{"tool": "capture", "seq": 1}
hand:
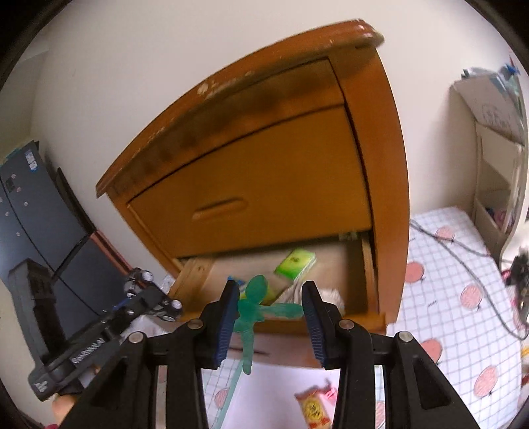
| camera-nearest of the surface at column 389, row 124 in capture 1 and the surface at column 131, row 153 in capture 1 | the surface at column 389, row 124 in capture 1 |
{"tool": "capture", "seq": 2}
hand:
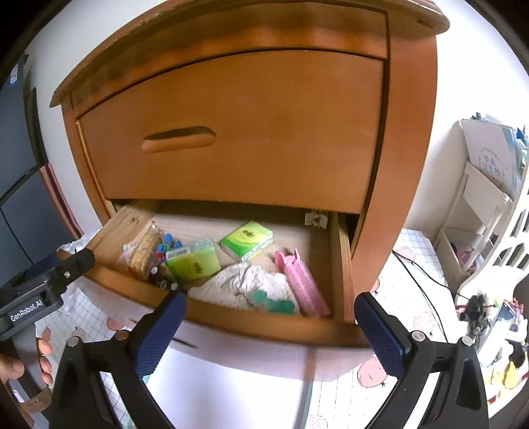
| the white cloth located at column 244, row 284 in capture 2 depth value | 21 cm |
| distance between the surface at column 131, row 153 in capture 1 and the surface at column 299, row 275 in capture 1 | 32 cm |
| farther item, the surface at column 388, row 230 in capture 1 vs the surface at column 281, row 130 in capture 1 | the surface at column 388, row 230 in capture 1 |
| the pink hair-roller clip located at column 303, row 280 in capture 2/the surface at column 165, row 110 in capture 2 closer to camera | the surface at column 165, row 110 in capture 2 |
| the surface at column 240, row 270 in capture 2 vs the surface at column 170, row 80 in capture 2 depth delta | 10 cm |
